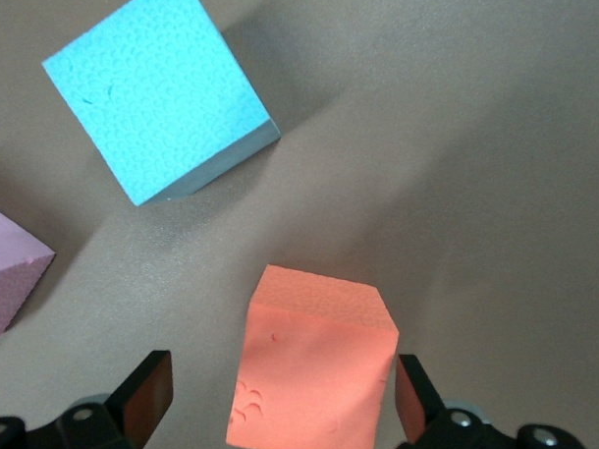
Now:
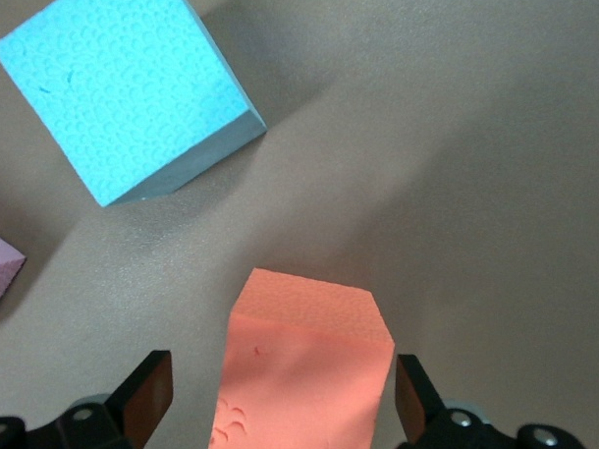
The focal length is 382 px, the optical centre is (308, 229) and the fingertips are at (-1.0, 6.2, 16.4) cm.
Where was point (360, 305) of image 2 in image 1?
[367, 298]
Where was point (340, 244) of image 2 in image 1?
[348, 242]
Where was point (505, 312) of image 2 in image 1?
[503, 308]
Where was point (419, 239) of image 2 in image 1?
[422, 238]
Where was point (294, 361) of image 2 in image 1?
[307, 347]
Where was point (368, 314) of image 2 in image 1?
[375, 307]
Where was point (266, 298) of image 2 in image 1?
[281, 291]
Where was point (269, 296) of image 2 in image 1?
[283, 289]
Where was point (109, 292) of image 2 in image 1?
[132, 286]
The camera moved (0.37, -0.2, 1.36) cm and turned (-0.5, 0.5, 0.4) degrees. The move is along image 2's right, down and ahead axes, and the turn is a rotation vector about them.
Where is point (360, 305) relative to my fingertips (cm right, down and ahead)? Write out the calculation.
Match in image 1: (367, 298)
Lens distortion: small, but the point shifts too little to triangulate reliably
Depth: about 16.6 cm
Right of the camera = (x - centre x) * depth / focal length = (360 - 308) * 16.6 / 382 = 2.3 cm
Down from the camera = (y - centre y) * depth / focal length = (305 - 229) * 16.6 / 382 = 3.3 cm
Offset = (right, down, depth) - fingertips = (2.3, 3.3, 16.6) - (-1.0, 6.2, 16.4) = (3.3, -2.9, 0.2) cm
Between the fingers? no
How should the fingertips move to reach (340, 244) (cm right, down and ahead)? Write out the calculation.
Match in image 1: (348, 242)
Lens distortion: small
Corrected for the turn = (348, 242) rotated by (0.5, -0.5, -0.4) degrees = (345, 238)
Shift in y = 238 - 244 = -6 px, too small to triangulate
Depth: about 18.8 cm
Right of the camera = (x - centre x) * depth / focal length = (340 - 308) * 18.8 / 382 = 1.6 cm
Down from the camera = (y - centre y) * depth / focal length = (244 - 229) * 18.8 / 382 = 0.7 cm
Offset = (right, down, depth) - fingertips = (1.6, 0.7, 18.8) - (-1.0, 6.2, 16.4) = (2.6, -5.5, 2.4) cm
Between the fingers? no
